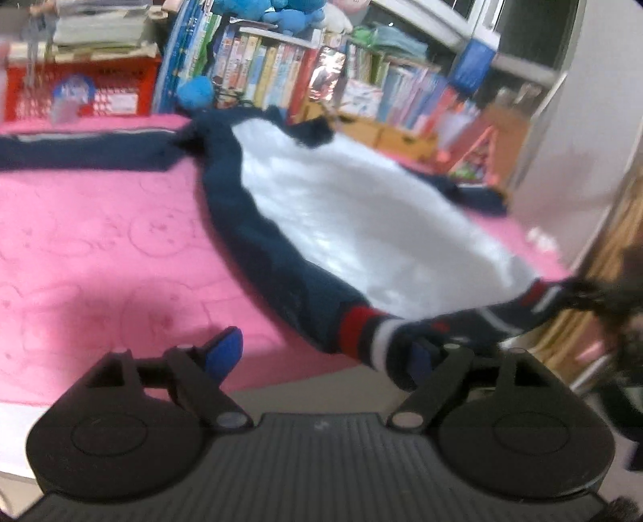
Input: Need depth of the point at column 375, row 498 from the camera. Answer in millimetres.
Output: Roughly 37 mm from the viewpoint.
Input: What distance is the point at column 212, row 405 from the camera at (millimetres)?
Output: About 63 mm from the camera.
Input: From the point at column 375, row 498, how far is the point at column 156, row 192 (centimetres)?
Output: Looks like 26.0 cm.
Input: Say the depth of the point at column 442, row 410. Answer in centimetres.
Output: The camera is 6.4 cm from the point at column 442, row 410.
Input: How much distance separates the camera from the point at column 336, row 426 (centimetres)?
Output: Maybe 5.7 cm.
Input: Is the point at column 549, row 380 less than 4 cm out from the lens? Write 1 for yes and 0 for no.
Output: 0
